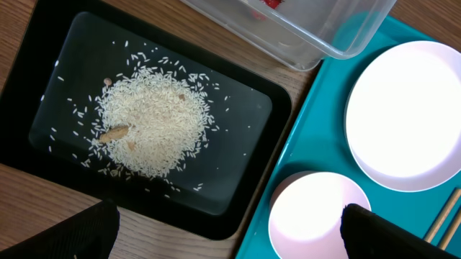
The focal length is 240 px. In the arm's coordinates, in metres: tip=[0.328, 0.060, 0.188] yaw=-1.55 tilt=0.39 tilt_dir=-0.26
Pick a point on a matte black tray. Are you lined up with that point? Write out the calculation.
Matte black tray: pixel (91, 58)
Where the gripper would land: (212, 144)
Error right in the picture ≈ -0.136 m
Error up in the picture ≈ 0.099 m
Picture right, in the arm's axes = (cos(yaw), sin(yaw)) = (cos(-1.55), sin(-1.55)) = (0.021, -1.000)
Picture up, in the arm's axes = (-sin(yaw), cos(yaw)) = (1.000, 0.021)
Move = error right × picture right + error up × picture up = -0.136 × (0.021, -1.000) + 0.099 × (1.000, 0.021) = (0.096, 0.138) m
New position = tip + move = (0.328, 0.060) + (0.096, 0.138) = (0.424, 0.198) m
Length of the move = √(0.096² + 0.138²) = 0.168 m
Lined up (within 0.02 m)? 0.168 ≥ 0.02, so no
